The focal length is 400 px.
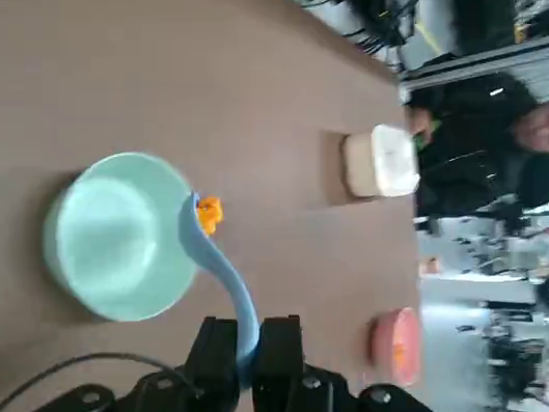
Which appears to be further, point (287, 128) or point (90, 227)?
point (287, 128)

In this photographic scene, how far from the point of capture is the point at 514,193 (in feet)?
5.454

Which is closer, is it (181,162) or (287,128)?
(181,162)

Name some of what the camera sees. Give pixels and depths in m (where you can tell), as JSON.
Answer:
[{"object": "green bowl", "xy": [119, 235], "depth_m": 0.324}, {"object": "popcorn", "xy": [210, 214]}, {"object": "blue spoon", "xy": [220, 269]}]

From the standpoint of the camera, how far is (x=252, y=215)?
1.539 ft

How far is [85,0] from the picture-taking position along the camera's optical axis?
1.041 feet

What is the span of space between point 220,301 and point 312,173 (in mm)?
258

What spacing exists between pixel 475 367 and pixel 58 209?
627.8 cm

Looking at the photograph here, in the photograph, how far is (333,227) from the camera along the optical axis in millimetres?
635

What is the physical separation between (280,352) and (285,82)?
48.4 cm

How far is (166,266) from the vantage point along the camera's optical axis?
1.116ft

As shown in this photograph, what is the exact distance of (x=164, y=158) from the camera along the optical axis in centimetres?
36.9

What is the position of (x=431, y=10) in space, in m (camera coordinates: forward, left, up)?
(3.729, -1.462, 1.821)

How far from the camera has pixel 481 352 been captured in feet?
18.970

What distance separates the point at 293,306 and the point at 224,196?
0.186 meters

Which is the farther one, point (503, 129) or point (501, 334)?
point (501, 334)

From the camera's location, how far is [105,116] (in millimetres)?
323

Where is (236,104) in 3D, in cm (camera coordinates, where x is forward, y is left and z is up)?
(46.0, 4.4, 11.6)
